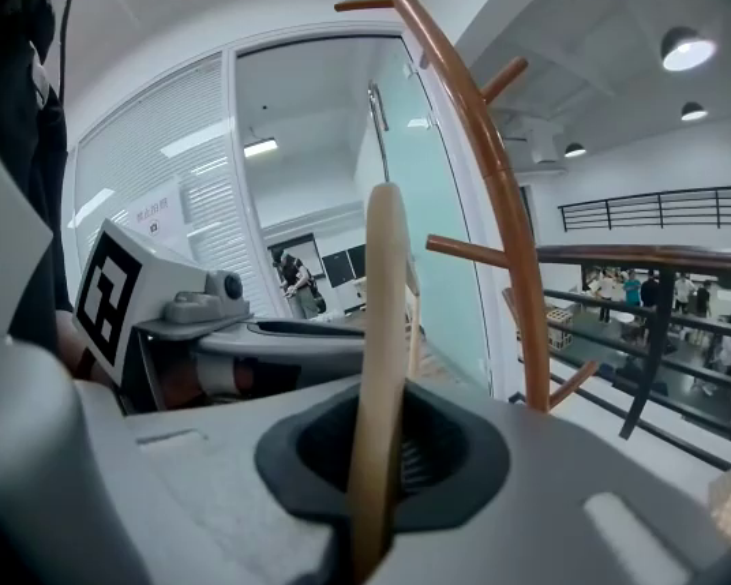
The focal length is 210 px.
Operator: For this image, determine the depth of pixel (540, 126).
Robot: 222.9 cm
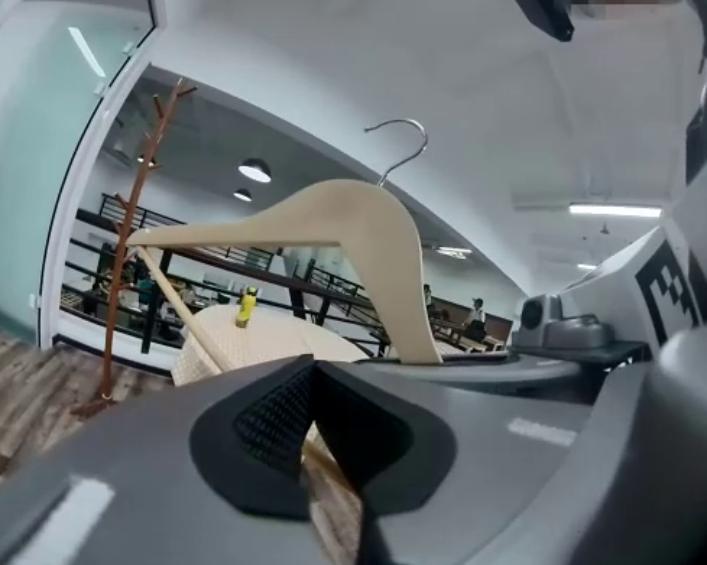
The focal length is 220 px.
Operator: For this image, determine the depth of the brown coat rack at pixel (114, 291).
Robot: 57.8 cm
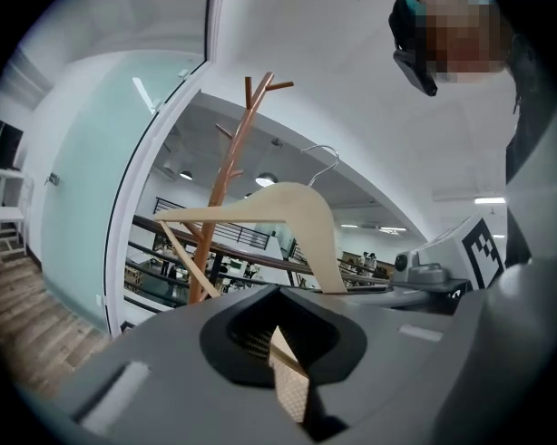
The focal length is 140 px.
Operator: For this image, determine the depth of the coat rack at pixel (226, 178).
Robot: 33.6 cm
